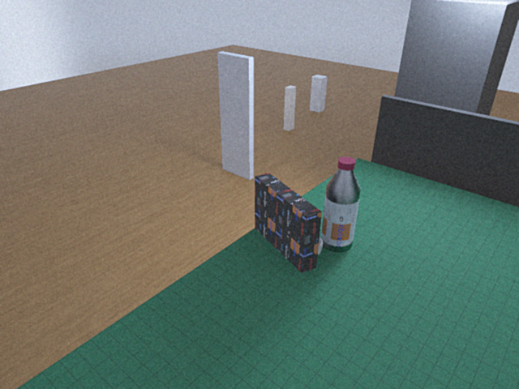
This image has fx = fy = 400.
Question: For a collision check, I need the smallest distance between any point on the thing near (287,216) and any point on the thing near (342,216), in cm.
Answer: ~5.0 cm

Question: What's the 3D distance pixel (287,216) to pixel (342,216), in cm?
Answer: ~10.3 cm

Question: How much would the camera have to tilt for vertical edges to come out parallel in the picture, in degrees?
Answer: ~30 degrees

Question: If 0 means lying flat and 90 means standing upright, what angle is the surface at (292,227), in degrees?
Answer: ~90 degrees

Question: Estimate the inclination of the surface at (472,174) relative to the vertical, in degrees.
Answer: ~0 degrees

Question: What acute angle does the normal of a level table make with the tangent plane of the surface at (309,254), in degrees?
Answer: ~0 degrees

